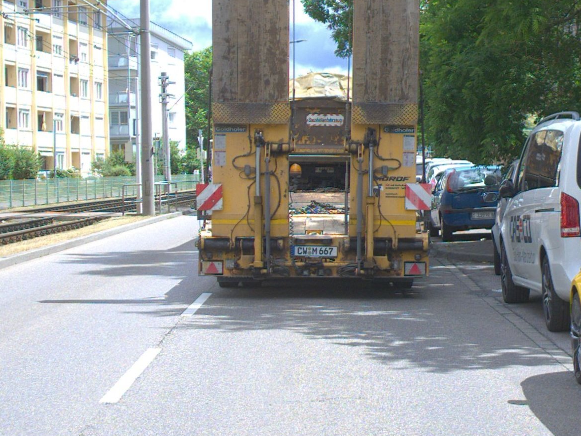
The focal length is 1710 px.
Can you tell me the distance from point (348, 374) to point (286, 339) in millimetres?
2390

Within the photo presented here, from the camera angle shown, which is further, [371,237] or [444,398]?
[371,237]

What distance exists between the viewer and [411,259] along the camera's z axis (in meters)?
18.3

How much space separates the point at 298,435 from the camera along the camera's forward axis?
9.42 m

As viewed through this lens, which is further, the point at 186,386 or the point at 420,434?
the point at 186,386

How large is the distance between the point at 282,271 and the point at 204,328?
2.83 metres

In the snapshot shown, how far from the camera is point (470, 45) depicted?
86.3 feet

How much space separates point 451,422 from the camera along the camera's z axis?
33.1ft

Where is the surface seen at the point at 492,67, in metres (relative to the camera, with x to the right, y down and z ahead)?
(2.99, -2.22, 25.20)

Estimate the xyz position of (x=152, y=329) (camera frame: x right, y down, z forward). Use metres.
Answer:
(-1.25, 1.00, 15.48)

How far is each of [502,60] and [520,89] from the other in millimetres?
496

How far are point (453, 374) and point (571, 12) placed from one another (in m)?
16.4

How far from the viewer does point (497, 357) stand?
13.3 m

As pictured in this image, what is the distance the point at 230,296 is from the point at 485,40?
368 inches

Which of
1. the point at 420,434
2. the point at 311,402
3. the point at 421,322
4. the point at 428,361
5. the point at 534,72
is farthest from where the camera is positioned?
the point at 534,72

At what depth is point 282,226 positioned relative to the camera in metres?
18.0

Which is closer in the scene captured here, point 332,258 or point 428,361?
point 428,361

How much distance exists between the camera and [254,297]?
19097mm

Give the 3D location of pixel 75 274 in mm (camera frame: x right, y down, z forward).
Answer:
(-2849, 740, 22744)

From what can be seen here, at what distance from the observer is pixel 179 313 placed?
56.0 feet

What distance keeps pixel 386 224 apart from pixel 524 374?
5.82 meters

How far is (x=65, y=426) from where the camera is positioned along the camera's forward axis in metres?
9.78

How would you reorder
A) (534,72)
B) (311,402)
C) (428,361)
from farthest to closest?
(534,72), (428,361), (311,402)
